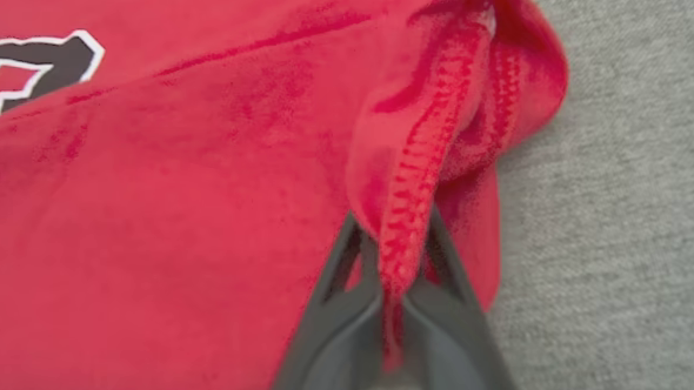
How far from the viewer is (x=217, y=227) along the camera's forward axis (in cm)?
12.8

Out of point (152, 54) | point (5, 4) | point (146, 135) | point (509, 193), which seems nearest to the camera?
point (509, 193)

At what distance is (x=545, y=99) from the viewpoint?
0.375 ft

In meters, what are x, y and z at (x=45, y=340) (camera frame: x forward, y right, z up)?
(0.136, -0.069, -0.033)

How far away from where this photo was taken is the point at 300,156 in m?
0.13

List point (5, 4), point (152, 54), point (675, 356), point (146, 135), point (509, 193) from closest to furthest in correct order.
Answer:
point (675, 356)
point (509, 193)
point (146, 135)
point (152, 54)
point (5, 4)

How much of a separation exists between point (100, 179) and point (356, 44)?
0.07 metres

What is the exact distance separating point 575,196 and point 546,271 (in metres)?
0.02

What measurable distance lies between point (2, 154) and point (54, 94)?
21 mm

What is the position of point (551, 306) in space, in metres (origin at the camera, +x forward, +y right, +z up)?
(0.105, 0.037, -0.020)

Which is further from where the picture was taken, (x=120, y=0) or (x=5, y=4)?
(x=5, y=4)

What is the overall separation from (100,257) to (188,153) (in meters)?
0.03

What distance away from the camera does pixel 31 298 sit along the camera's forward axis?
141 mm

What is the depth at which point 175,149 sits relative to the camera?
0.14 m

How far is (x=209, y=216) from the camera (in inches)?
5.08

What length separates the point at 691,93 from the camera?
11.2 centimetres

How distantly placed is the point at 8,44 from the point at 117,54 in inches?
1.86

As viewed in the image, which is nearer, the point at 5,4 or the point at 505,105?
the point at 505,105

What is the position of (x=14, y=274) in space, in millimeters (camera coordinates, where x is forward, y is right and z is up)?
(146, -81, -19)

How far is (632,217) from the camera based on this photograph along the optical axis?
4.18 inches

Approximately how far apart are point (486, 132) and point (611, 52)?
0.04 meters

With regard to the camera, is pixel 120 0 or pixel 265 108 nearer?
pixel 265 108

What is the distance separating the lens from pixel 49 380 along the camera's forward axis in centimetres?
13.3
